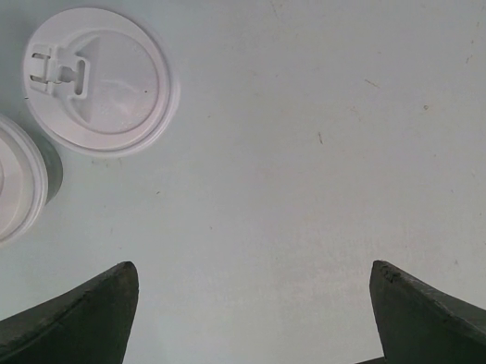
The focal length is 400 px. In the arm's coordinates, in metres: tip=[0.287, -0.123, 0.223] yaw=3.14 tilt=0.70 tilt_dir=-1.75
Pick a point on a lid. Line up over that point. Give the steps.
Lid: at (101, 92)
Going straight down, the gripper lands at: (220, 196)
Offset right in the image ≈ -0.074 m
Offset up in the image ≈ 0.077 m
Image right, in the arm's axes = (cos(yaw), sin(yaw)) = (cos(3.14), sin(3.14)) = (-1.000, 0.002)
Image up, in the arm's axes = (-sin(yaw), cos(yaw)) = (-0.002, -1.000)
Move = offset right × image right + offset up × image up = -0.074 × (-1.000, 0.002) + 0.077 × (-0.002, -1.000) = (0.074, -0.077) m
New position = tip + move = (0.287, -0.123) + (0.074, -0.077) = (0.361, -0.200) m
Distance to move = √(0.074² + (-0.077)²) = 0.107 m
Already lined up (within 0.02 m)? 0.107 ≥ 0.02, so no
